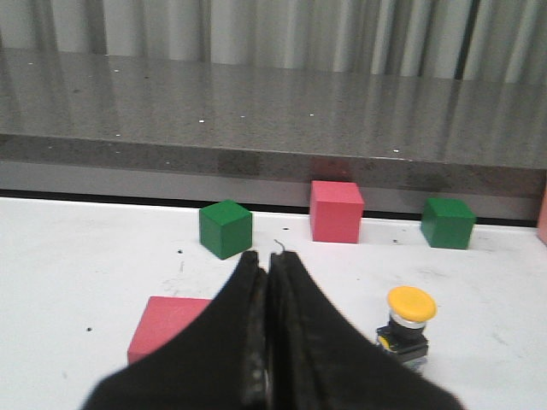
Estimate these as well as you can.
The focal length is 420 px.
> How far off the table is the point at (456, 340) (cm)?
approximately 0.0 cm
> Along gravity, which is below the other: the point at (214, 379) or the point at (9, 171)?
the point at (9, 171)
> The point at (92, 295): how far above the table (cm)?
approximately 0.0 cm
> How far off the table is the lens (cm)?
approximately 29.8 cm
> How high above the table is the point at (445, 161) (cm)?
approximately 9.2 cm
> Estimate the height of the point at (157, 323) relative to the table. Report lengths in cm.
approximately 6.0 cm
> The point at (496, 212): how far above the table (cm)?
approximately 2.3 cm
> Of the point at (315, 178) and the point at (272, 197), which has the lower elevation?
the point at (272, 197)
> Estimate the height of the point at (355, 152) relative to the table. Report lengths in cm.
approximately 9.2 cm
